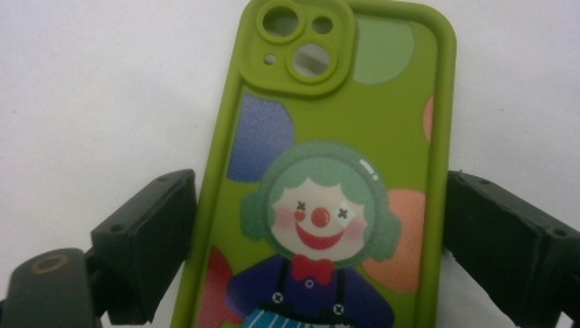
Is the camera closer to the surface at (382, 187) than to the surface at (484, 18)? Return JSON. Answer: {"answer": true}
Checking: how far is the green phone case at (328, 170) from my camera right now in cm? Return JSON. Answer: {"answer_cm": 9.5}
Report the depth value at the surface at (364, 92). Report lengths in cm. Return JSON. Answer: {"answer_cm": 9.9}
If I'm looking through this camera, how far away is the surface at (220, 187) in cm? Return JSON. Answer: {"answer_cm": 9.6}
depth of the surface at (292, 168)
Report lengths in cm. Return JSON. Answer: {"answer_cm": 9.6}
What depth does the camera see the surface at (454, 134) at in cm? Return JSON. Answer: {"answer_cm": 10.7}
